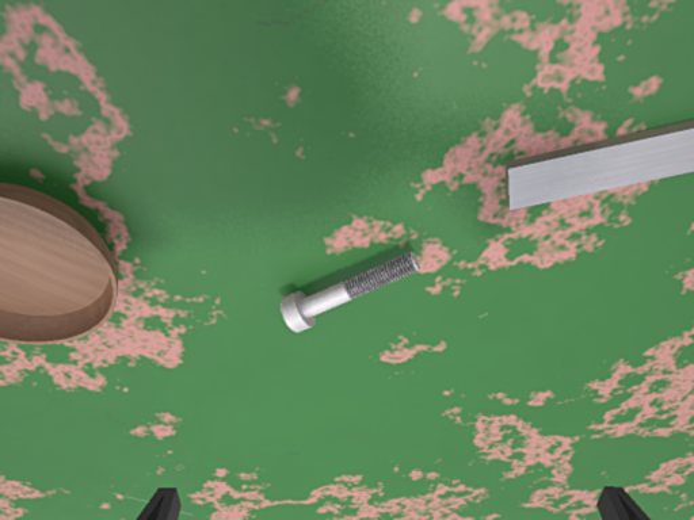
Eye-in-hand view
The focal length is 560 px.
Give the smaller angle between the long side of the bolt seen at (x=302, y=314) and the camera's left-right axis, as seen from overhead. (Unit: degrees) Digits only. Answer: 29
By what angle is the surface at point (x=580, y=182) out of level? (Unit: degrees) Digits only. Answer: 0
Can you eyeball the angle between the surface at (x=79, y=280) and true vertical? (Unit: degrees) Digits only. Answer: 90
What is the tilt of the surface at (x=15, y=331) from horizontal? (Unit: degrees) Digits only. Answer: 75
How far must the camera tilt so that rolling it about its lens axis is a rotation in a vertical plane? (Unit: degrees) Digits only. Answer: 46
